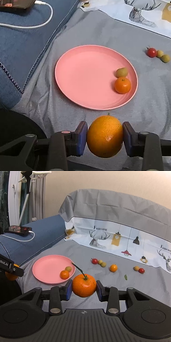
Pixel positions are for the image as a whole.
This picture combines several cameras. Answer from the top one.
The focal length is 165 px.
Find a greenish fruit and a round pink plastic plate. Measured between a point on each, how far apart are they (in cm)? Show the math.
Greenish fruit: at (121, 72), depth ≈ 40.4 cm
Round pink plastic plate: at (79, 79), depth ≈ 38.4 cm
Difference in the image plane ≈ 10.3 cm
Depth difference = 40.4 - 38.4 = 2.0 cm
Straight-line distance = √(difference in the image plane² + depth difference²) = √(10.3² + 2.0²) = 10.5 cm
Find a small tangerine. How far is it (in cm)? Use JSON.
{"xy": [122, 85], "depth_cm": 37.0}
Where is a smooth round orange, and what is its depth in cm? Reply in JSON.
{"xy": [104, 137], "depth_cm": 12.4}
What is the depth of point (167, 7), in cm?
65.6
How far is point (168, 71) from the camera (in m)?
0.48
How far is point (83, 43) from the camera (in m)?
0.46
